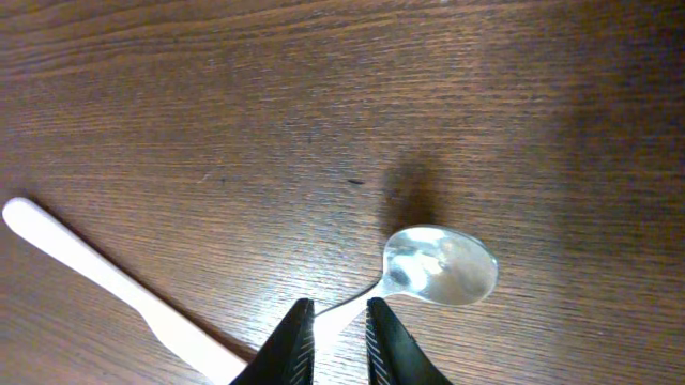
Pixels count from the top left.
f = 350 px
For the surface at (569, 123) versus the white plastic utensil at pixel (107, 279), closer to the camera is the surface at (569, 123).
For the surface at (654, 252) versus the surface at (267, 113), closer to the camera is the surface at (654, 252).
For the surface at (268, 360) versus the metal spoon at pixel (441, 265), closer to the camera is the surface at (268, 360).
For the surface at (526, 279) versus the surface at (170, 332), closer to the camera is the surface at (526, 279).
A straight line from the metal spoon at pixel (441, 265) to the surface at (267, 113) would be 2.8 in long.
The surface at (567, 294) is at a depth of 3.7 in.
